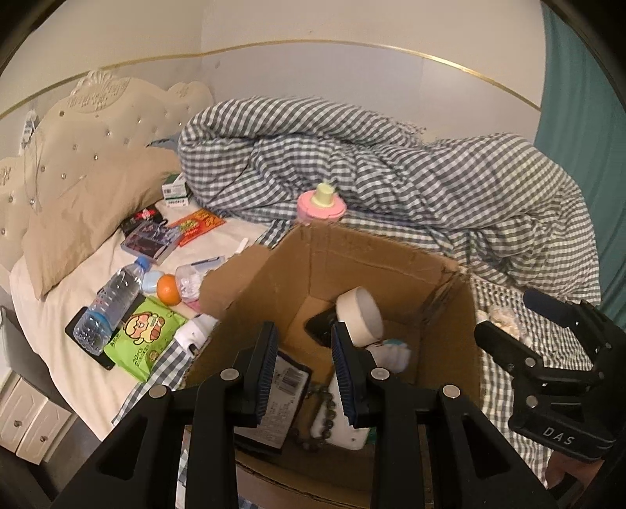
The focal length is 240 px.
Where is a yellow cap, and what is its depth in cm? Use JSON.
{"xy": [322, 198], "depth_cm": 38.8}
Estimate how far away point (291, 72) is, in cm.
101.9
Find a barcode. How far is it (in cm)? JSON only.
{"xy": [292, 377], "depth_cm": 26.1}
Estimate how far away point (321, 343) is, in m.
0.322
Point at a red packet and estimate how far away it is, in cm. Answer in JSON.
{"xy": [200, 221], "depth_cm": 56.8}
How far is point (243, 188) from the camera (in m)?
0.516
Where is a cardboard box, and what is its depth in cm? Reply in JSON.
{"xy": [422, 296], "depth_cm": 31.3}
